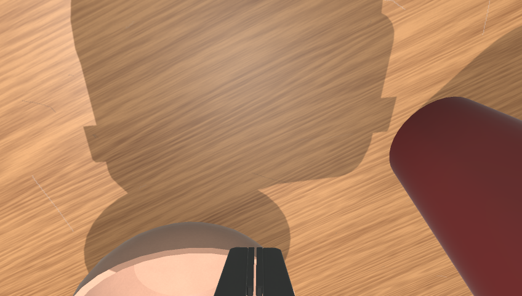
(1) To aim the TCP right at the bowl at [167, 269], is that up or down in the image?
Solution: Down.
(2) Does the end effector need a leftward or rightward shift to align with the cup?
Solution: Right.
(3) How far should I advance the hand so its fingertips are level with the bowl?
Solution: Approximately 3.5 cm.
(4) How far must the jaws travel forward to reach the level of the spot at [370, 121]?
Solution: Approximately 4.9 cm.
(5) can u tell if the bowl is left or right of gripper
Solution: Left.
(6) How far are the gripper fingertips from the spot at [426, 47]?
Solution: Approximately 10.9 cm.
